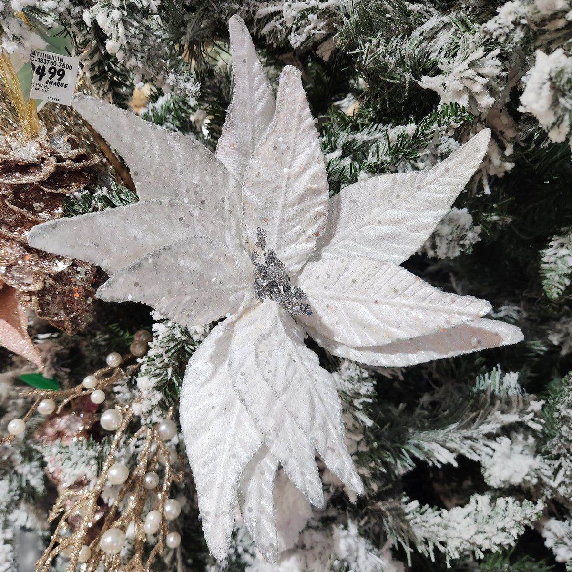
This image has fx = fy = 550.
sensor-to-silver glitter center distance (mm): 293
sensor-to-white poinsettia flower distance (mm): 293
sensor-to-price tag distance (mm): 315
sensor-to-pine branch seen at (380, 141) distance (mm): 330
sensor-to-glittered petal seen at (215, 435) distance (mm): 289
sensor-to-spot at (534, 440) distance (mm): 399
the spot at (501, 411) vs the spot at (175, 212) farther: spot at (501, 411)
